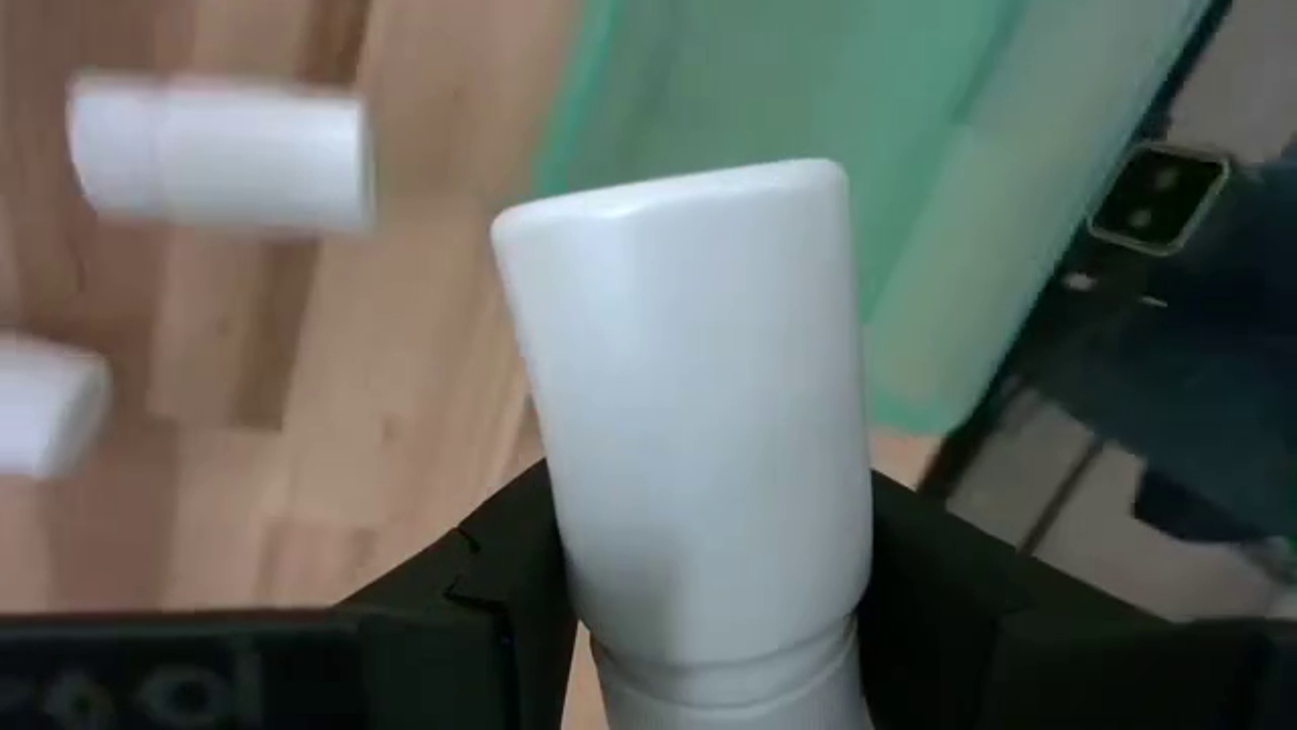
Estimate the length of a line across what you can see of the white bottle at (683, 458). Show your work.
Physical span: about 3.7 cm
Opposite edges: (552, 471), (863, 441)
Apparent span = sqrt((863 - 552)^2 + (471 - 441)^2) = 312 px
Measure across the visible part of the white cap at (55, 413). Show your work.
Physical span: about 4.0 cm
Opposite edges: (55, 345), (55, 475)
Apparent span = 475 - 345 = 130 px
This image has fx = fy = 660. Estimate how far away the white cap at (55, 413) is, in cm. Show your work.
Distance = focal length * physical span / apparent span = 660 * 4.0 / 130 = 20.3 cm
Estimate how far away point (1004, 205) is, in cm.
28.0
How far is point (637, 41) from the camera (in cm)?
22.8
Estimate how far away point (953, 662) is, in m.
0.07
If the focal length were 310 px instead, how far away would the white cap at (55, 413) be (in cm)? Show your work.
Distance = focal length * physical span / apparent span = 310 * 4.0 / 130 = 9.5 cm
